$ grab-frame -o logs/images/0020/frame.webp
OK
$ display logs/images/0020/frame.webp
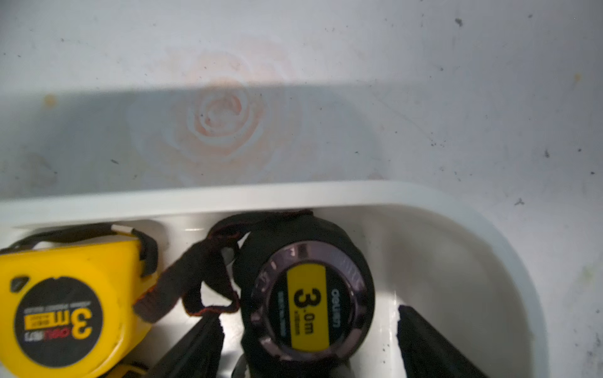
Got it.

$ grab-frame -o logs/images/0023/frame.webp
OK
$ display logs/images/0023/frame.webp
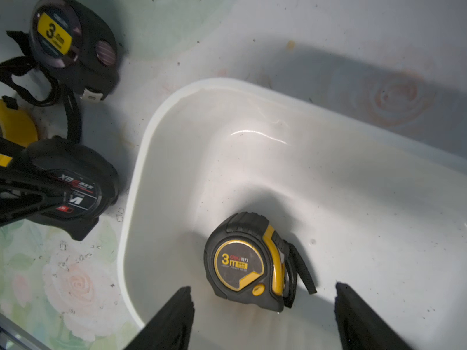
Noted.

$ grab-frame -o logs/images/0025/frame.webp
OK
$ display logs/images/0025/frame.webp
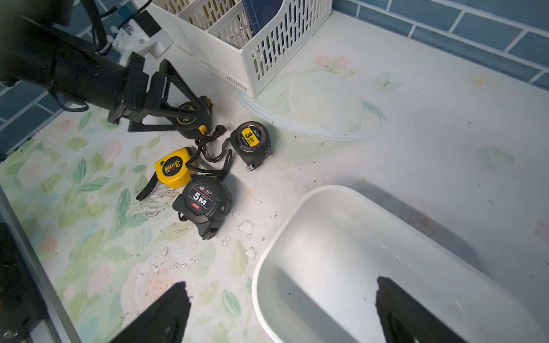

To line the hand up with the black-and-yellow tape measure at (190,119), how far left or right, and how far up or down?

Left 14.1cm; up 2.5cm.

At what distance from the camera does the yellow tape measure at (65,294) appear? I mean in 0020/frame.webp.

8.7cm.

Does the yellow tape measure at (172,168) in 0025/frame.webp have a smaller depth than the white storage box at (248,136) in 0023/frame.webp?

No.

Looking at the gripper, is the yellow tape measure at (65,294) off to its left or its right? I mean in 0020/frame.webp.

Left.

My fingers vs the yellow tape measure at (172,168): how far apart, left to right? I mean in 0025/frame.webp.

Left 16.7cm.

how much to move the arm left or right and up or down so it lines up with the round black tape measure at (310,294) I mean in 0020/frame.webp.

Right 0.3cm; up 1.8cm.

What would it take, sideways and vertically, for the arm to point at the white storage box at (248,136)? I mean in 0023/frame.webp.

Left 0.8cm; up 4.4cm.

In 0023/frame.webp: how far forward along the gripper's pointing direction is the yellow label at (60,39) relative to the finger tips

11.6cm.

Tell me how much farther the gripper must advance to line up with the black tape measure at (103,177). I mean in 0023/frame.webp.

9.0cm.

